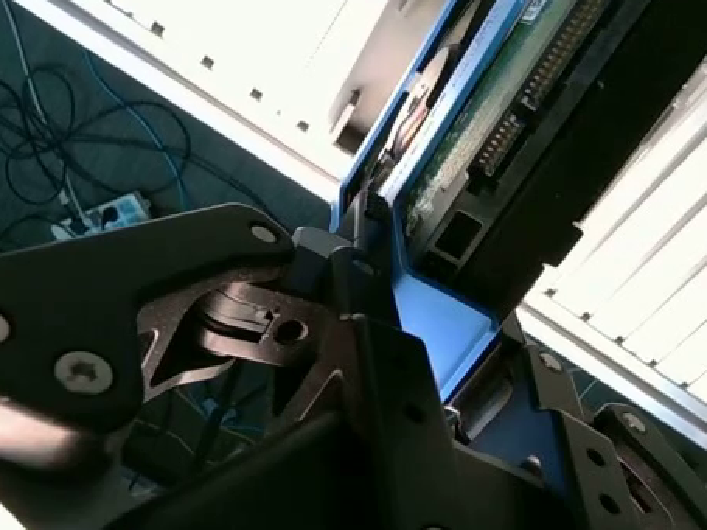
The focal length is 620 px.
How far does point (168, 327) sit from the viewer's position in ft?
0.313

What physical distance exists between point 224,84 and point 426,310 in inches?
14.08

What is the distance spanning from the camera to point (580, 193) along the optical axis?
0.413ft

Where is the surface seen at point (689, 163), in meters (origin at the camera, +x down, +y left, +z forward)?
(-0.073, -0.244, 0.445)

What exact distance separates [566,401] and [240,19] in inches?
15.01

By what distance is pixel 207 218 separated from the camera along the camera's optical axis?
108 mm

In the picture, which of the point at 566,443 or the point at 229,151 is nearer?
the point at 566,443

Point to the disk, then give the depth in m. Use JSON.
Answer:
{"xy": [550, 69], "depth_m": 0.122}

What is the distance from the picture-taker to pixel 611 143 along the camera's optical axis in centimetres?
12.2

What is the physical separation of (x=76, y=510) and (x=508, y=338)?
0.094 metres

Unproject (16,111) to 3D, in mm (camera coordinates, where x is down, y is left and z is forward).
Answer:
(-315, 692, 1281)

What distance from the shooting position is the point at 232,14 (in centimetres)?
42.3

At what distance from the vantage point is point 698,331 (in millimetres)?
504

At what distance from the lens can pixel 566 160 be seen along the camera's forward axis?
124 millimetres

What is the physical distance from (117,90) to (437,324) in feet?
4.203

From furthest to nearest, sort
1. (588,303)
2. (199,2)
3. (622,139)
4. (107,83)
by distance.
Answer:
1. (107,83)
2. (588,303)
3. (199,2)
4. (622,139)

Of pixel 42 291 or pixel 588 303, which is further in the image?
pixel 588 303

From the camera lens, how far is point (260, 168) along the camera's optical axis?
1315 mm
